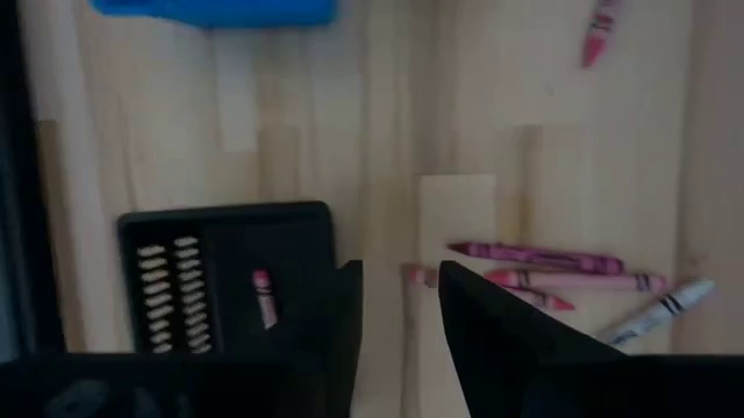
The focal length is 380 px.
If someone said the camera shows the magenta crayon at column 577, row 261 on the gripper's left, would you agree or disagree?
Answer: Disagree.
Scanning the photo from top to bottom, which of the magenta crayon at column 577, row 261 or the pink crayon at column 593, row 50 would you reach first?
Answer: The pink crayon.
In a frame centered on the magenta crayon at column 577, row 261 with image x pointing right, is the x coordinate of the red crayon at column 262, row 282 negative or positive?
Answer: Negative.
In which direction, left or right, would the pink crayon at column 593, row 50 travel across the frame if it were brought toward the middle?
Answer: Left.
